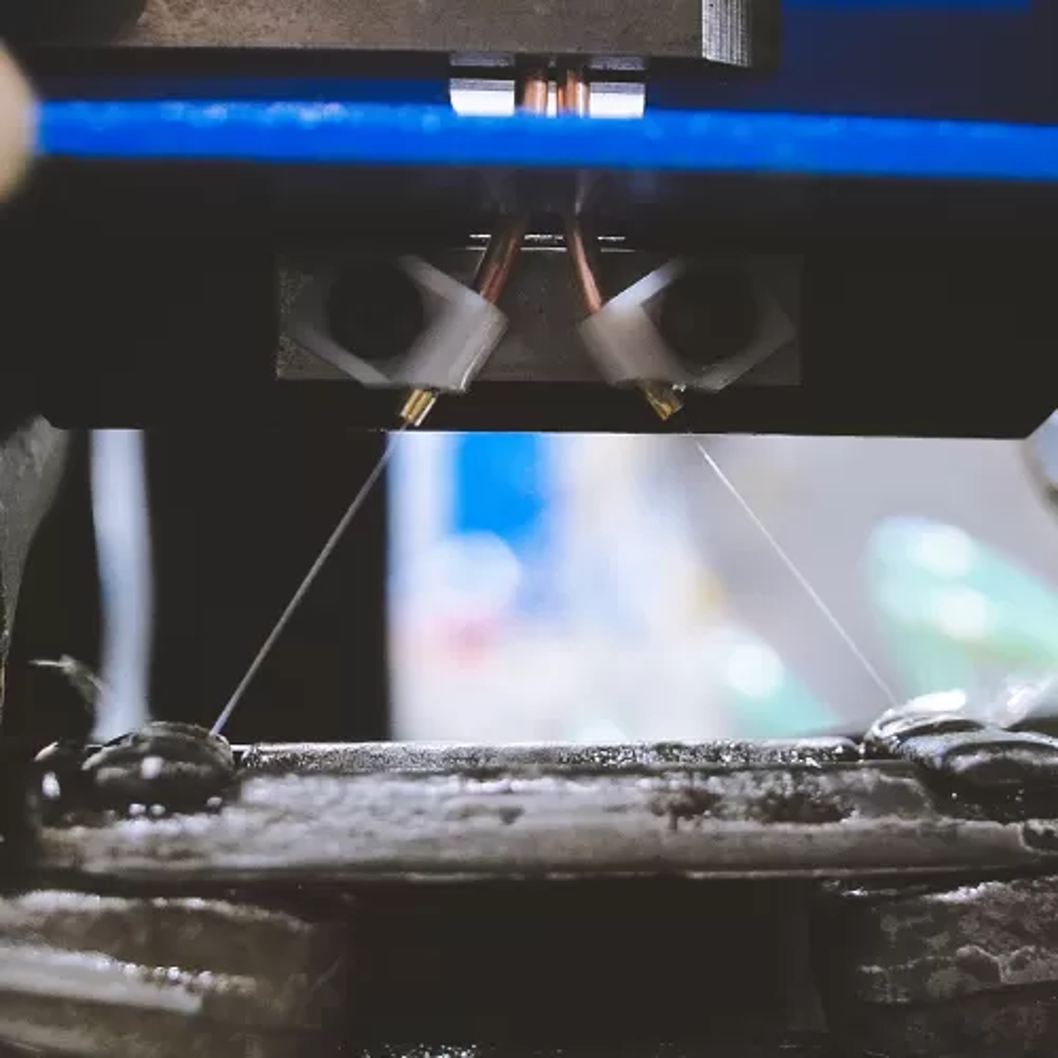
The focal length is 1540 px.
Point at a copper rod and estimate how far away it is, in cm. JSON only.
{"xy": [502, 235], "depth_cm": 24.5}
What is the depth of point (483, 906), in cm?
25.3
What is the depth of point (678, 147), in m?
0.20
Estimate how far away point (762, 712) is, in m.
0.30
